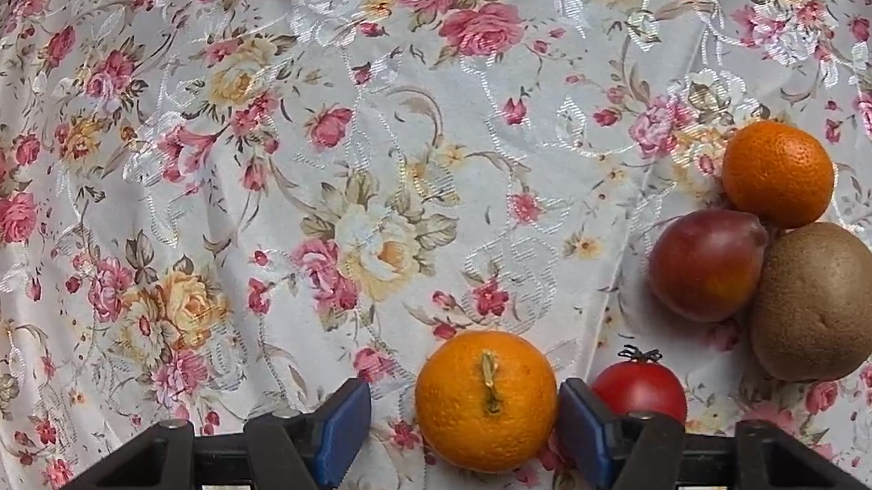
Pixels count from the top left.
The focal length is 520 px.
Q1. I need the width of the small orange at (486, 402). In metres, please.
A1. 0.040 metres

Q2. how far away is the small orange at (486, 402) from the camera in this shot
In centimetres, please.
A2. 13.4 centimetres

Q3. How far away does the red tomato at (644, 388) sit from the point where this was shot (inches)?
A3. 5.6 inches

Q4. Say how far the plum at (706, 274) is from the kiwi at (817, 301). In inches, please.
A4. 1.4 inches

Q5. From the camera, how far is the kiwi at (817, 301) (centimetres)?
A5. 12.7 centimetres

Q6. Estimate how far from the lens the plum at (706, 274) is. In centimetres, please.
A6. 14.0 centimetres

